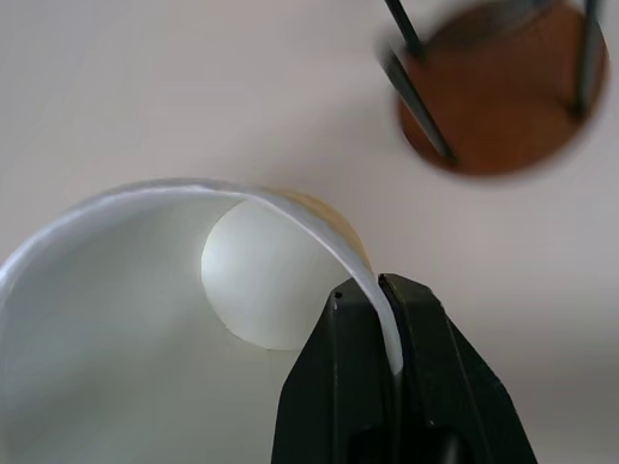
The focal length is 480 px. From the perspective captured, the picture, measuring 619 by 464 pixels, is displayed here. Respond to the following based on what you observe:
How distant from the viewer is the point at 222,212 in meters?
0.141

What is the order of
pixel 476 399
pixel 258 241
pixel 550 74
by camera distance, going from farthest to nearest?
pixel 550 74
pixel 258 241
pixel 476 399

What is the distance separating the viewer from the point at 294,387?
0.064m

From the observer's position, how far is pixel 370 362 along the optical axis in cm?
6.5

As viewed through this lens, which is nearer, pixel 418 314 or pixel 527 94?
pixel 418 314

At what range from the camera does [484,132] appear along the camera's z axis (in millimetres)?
252

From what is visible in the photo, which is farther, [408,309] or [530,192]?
[530,192]

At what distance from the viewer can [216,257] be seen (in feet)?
0.476

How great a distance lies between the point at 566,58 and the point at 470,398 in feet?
0.774

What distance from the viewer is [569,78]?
0.777 feet

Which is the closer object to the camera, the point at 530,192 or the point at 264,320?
the point at 264,320

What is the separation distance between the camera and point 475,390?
6.2 centimetres

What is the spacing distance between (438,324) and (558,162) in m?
0.206

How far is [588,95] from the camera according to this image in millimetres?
233

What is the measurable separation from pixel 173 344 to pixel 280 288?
35mm

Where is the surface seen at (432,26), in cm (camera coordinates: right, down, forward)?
(7.0, -11.7, 27.2)

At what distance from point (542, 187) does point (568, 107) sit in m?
0.042

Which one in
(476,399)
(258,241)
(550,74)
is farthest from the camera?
(550,74)

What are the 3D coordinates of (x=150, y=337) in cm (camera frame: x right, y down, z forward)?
(-4.0, 2.7, 11.9)

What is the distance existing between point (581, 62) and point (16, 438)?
27.1cm

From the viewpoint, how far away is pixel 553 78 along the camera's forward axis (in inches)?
9.45

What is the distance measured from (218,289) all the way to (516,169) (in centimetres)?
17.3

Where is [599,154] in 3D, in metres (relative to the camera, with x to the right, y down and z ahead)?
(0.144, -0.039, 0.230)
